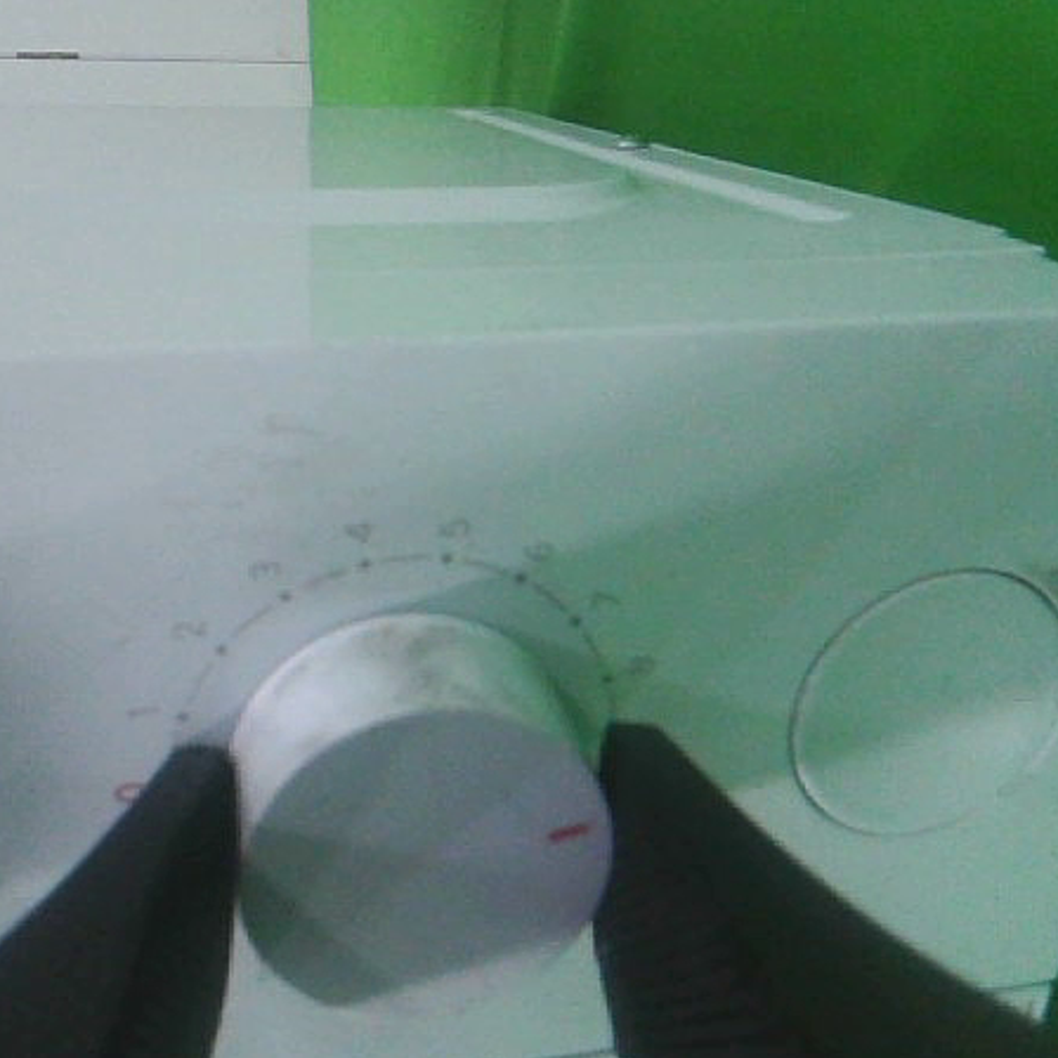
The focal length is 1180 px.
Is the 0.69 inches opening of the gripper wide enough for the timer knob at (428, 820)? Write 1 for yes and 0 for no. 0
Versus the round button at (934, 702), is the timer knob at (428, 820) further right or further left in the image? left
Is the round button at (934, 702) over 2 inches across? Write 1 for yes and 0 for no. 0
